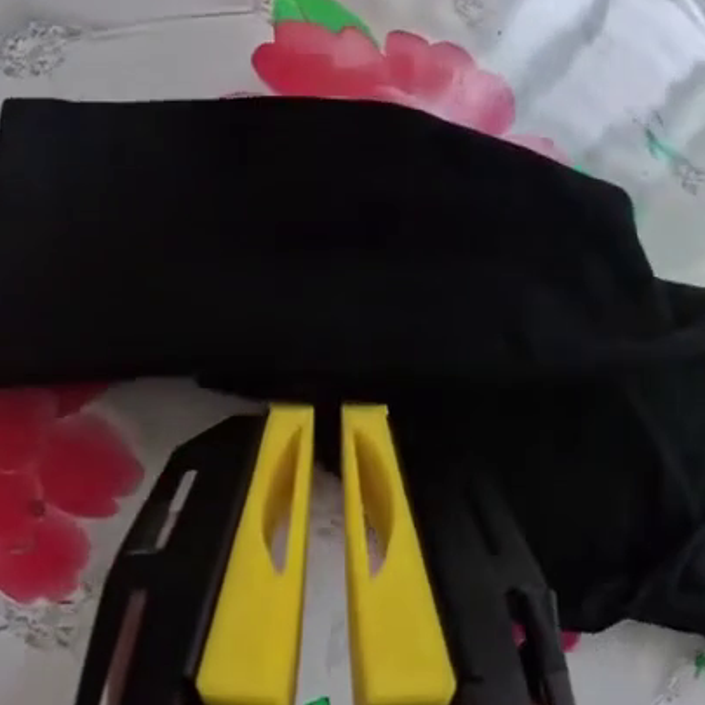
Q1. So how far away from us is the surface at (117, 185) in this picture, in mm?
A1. The surface at (117, 185) sits about 182 millimetres away.

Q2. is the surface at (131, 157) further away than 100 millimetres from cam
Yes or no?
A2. Yes

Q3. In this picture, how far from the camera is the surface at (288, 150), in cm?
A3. It's about 20.1 centimetres away.

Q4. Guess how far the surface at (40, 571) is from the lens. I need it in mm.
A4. 151 millimetres.

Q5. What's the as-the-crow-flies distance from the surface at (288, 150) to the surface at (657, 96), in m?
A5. They're about 0.331 metres apart.

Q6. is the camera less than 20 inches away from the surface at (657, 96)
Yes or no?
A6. Yes

